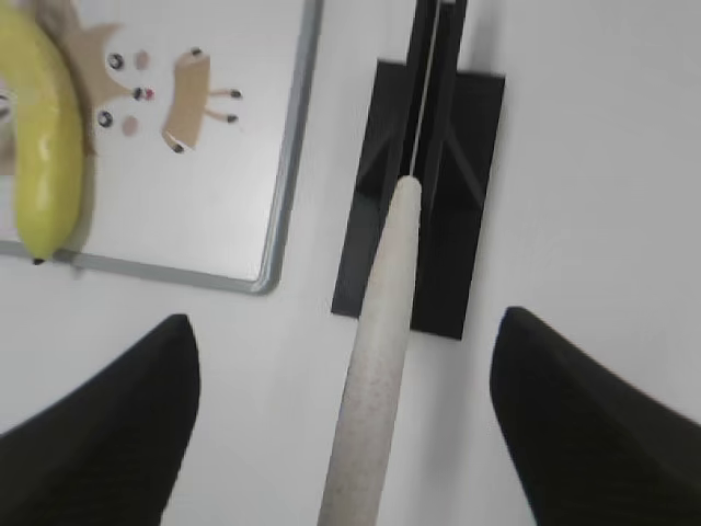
Pick the nearer of pixel (48,236) and pixel (16,464).
Answer: Pixel (16,464)
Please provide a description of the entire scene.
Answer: A long, pale, rod-like object extends up from the bottom of the picture to a black object with a flat rectangular part, on a white surface. At the upper left, a yellow banana-shaped object lies on a white, grey-rimmed item decorated with brown cartoon-like figures. Two dark, blurred gripper fingers appear at the lower left and lower right.
Give me the range from the camera to pixel (296,359). I need it in centimeters. A rough figure will do.
Answer: Approx. 33 cm
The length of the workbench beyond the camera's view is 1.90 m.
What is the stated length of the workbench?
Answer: 1.90 m
Let me know the depth of the spot at (378,374). I need it in centimeters. A rough figure will do.
Answer: Approx. 18 cm
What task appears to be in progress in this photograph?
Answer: Possibly handling a long, pale rod-like object
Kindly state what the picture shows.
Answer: The picture shows a white surface holding a black object, a long pale rod-like object and a decorated item with a yellow banana-shaped object on it, with two dark gripper fingers in the foreground.
What distance is the black stand at (460,164) from the camera at (centimeters)? A rough figure will do.
Answer: Approx. 26 cm
